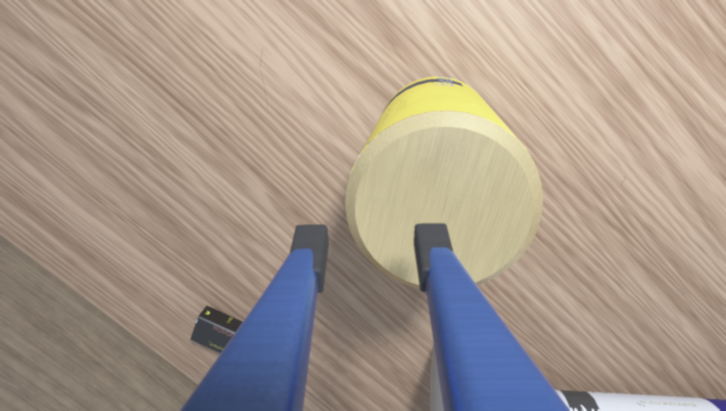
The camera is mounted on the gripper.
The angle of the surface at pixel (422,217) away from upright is 90°.
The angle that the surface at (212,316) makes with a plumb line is 0°.
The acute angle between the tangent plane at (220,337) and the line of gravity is 90°.
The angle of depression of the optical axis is 66°.
